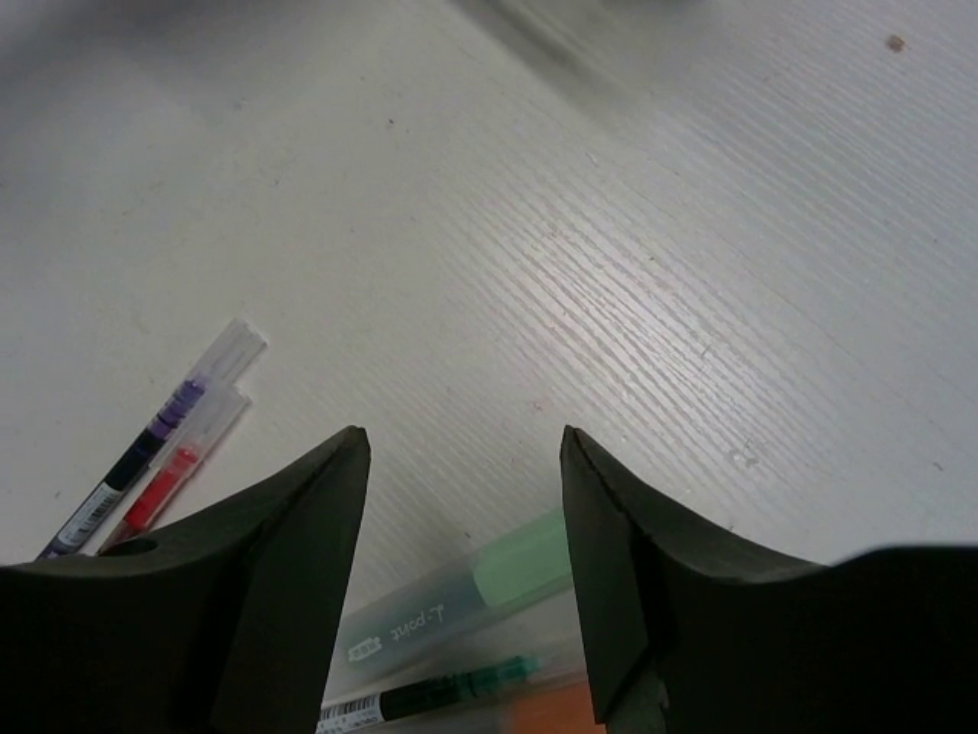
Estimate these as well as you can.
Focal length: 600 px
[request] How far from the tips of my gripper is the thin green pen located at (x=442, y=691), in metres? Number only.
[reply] 0.109
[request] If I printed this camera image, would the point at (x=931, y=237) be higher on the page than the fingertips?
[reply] yes
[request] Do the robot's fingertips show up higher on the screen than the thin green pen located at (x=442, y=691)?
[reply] yes
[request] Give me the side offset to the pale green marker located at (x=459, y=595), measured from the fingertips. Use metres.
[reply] left by 0.004
